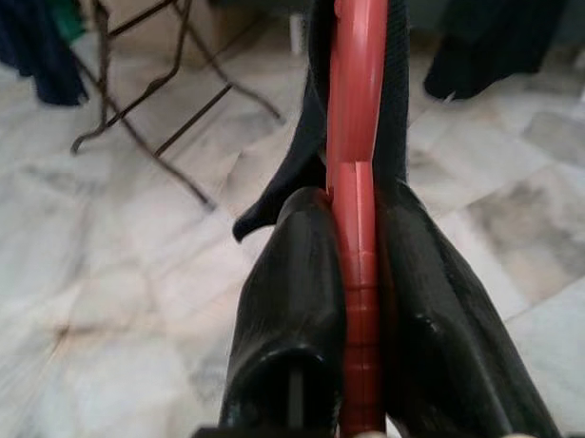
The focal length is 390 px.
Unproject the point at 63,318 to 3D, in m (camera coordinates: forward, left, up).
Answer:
(0.912, 0.550, -0.240)

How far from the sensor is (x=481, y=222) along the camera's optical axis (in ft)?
3.317

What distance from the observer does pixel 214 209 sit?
110.2 centimetres

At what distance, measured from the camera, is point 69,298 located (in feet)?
3.095

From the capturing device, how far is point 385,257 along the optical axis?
65 mm

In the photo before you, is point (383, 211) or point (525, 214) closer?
point (383, 211)

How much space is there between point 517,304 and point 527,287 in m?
0.055

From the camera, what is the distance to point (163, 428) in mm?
763

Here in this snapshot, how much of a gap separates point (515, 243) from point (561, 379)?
1.052ft

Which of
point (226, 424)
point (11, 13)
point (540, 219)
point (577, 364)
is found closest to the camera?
point (226, 424)

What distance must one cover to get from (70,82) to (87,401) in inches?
25.39

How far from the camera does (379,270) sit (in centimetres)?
6.7

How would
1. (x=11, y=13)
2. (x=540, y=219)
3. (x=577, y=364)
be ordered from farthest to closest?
(x=540, y=219)
(x=577, y=364)
(x=11, y=13)

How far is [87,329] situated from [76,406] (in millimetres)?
167

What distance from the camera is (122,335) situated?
87.7cm

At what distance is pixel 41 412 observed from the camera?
0.792 metres

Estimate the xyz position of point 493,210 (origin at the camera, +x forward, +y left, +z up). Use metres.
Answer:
(1.038, -0.544, 0.023)

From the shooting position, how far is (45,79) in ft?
2.191

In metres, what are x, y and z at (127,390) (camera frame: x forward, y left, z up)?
(0.808, 0.348, -0.363)

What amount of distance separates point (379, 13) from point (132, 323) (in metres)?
0.954

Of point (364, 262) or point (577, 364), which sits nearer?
point (364, 262)
